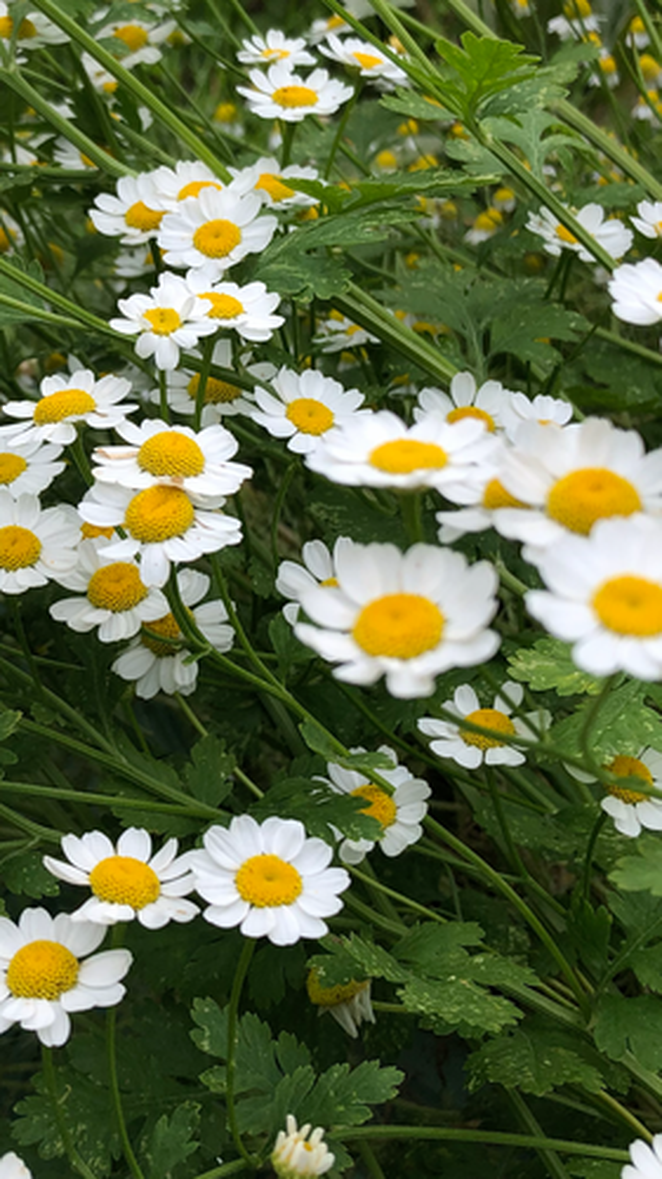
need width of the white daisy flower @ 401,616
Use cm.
2.0 centimetres
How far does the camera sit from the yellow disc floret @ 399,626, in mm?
176 millimetres
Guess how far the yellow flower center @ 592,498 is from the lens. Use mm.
179 millimetres
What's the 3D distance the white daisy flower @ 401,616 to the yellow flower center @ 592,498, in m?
0.022 metres
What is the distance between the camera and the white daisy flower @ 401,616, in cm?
17.7 centimetres
